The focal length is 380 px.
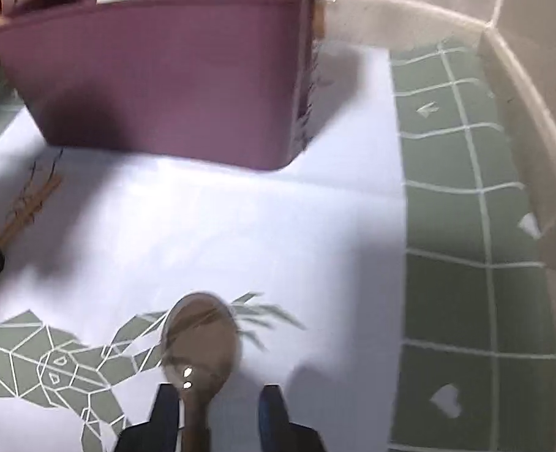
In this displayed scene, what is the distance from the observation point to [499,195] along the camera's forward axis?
19.2 cm

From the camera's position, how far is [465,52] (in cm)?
26.7

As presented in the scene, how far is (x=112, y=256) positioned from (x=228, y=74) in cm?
10.8

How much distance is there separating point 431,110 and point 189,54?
0.171 meters

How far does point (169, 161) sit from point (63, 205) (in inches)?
2.75

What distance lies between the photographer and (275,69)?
6.36 inches

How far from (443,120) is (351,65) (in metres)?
0.097

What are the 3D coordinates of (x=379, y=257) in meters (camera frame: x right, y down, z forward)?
(0.051, 0.014, 0.183)

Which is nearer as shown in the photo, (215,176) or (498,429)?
(498,429)

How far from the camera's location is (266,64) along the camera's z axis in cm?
15.9

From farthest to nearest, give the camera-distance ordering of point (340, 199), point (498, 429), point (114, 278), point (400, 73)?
point (400, 73), point (340, 199), point (114, 278), point (498, 429)

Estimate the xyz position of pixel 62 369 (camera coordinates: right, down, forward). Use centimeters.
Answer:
(-9.9, 6.4, 14.3)

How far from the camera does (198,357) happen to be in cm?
15.1

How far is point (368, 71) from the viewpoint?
288mm

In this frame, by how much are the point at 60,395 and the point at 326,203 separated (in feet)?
0.540

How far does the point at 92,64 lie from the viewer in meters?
0.170

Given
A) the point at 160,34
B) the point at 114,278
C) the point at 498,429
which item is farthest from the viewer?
the point at 114,278

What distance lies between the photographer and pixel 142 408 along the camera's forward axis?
13.6 centimetres

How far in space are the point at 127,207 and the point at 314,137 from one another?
0.121m

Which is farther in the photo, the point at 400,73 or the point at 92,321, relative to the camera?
the point at 400,73

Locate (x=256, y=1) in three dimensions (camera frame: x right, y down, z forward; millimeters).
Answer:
(-5, -92, 134)

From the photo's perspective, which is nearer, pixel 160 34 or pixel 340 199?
pixel 160 34

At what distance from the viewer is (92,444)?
0.405 feet
